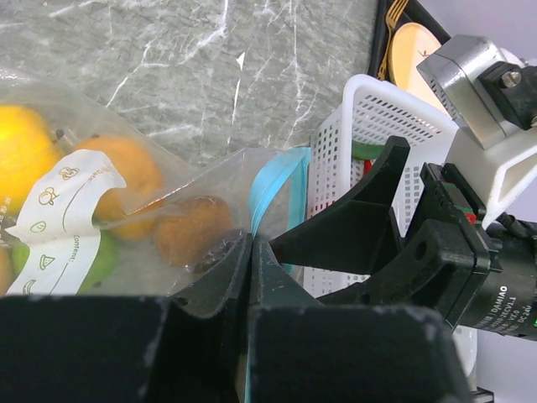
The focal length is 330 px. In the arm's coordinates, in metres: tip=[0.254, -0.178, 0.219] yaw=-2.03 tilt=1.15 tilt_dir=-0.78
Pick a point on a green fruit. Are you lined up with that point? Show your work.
Green fruit: pixel (105, 262)
Going straight down, the gripper lands at: (142, 249)
Offset right in the image ~ -0.030 m
Offset up in the image ~ -0.011 m
Image right, in the arm's axes = (cos(yaw), sin(yaw)) = (cos(-2.03), sin(-2.03)) = (-0.443, -0.896)
Image up, in the arm's axes = (-sin(yaw), cos(yaw)) = (0.896, -0.443)
Move = offset right * image right + offset up * image up = -0.030 * (-0.443, -0.896) + (-0.011) * (0.896, -0.443) = (0.003, 0.032) m
New position = tip + move = (0.254, -0.178) + (0.003, 0.032) = (0.257, -0.146) m
Distance to move = sqrt(0.003**2 + 0.032**2) = 0.032 m
Lined up (within 0.02 m)? 0.032 >= 0.02, so no
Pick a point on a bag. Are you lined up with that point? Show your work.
Bag: pixel (106, 214)
Going straight down, the gripper lands at: (142, 249)
Offset right in the image ~ -0.036 m
Offset up in the image ~ 0.026 m
Image right, in the arm's axes = (cos(yaw), sin(yaw)) = (cos(-2.03), sin(-2.03)) = (-0.443, -0.896)
Image up, in the arm's axes = (-sin(yaw), cos(yaw)) = (0.896, -0.443)
Move = offset right * image right + offset up * image up = -0.036 * (-0.443, -0.896) + 0.026 * (0.896, -0.443) = (0.039, 0.021) m
New position = tip + move = (0.254, -0.178) + (0.039, 0.021) = (0.293, -0.157) m
Distance to move = sqrt(0.039**2 + 0.021**2) = 0.044 m
Lined up (within 0.02 m)? 0.044 >= 0.02, so no
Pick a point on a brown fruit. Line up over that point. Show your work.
Brown fruit: pixel (185, 235)
Going straight down, the gripper lands at: (142, 249)
Offset right in the image ~ 0.031 m
Offset up in the image ~ 0.013 m
Image right, in the arm's axes = (cos(yaw), sin(yaw)) = (cos(-2.03), sin(-2.03)) = (-0.443, -0.896)
Image up, in the arm's axes = (-sin(yaw), cos(yaw)) = (0.896, -0.443)
Move = offset right * image right + offset up * image up = 0.031 * (-0.443, -0.896) + 0.013 * (0.896, -0.443) = (-0.002, -0.034) m
New position = tip + move = (0.254, -0.178) + (-0.002, -0.034) = (0.252, -0.212) m
Distance to move = sqrt((-0.002)**2 + (-0.034)**2) = 0.034 m
Lined up before the move (within 0.02 m)? 0.034 >= 0.02, so no
